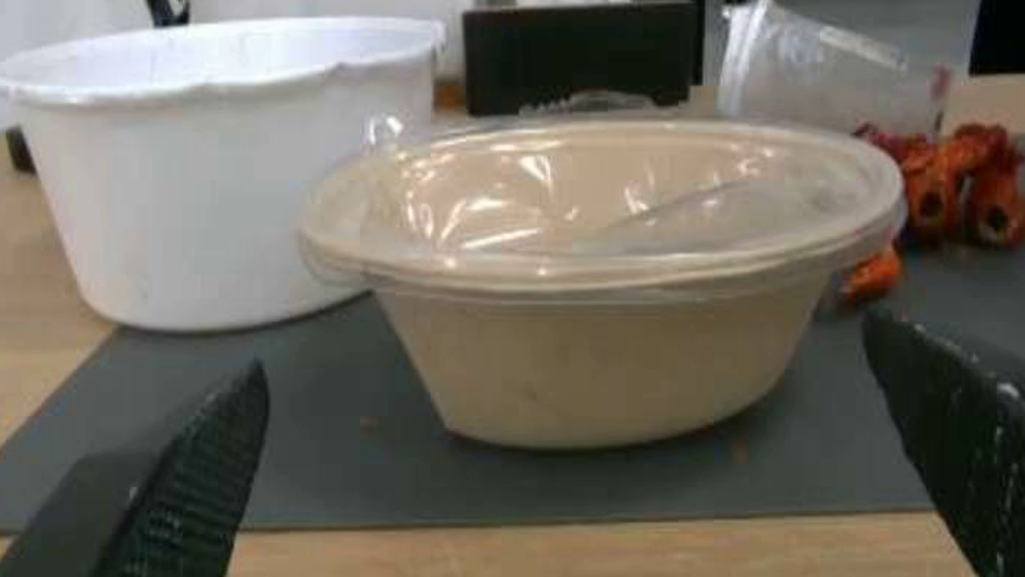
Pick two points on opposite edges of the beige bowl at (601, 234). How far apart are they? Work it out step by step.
Physical size ≈ 13.0 cm
Edge pixels: (596, 119), (611, 446)
Size in pixels = √((611 - 596)² + (446 - 119)²) = 327 px
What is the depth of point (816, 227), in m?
0.202
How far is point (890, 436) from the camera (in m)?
0.247
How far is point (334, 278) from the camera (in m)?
0.218
